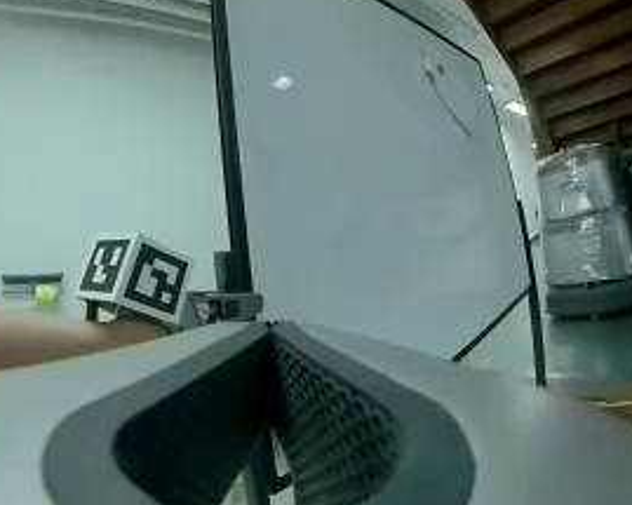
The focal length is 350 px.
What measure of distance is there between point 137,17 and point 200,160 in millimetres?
1017

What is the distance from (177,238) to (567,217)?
2.397 m

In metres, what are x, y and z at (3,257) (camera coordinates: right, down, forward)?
(-1.479, 0.113, 1.365)

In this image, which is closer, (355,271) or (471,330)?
(355,271)

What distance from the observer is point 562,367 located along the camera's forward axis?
1.647 metres

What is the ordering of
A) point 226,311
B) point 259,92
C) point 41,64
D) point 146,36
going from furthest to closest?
point 146,36
point 41,64
point 259,92
point 226,311

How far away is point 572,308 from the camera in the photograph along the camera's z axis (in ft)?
6.941

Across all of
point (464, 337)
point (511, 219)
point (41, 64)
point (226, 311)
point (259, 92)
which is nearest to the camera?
point (226, 311)

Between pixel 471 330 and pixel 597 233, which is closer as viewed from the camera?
pixel 471 330

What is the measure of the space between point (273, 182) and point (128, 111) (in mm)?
1800

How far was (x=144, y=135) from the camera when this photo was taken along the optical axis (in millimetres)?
1838

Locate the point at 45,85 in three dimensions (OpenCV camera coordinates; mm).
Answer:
(-1484, -839, 1456)

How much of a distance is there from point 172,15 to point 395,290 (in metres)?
2.209

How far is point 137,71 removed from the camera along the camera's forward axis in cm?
179.7

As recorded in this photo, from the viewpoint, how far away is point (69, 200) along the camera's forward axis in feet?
5.168

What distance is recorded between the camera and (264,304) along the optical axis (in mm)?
444

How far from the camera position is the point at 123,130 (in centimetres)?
175.5

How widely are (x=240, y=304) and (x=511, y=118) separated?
504.6 centimetres

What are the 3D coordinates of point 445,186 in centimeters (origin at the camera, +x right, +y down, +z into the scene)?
(31.2, -14.7, 83.0)

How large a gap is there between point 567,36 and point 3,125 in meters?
3.652

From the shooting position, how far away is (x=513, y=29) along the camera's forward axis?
81.82 inches

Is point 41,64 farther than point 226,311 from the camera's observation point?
Yes

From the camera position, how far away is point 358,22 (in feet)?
2.186
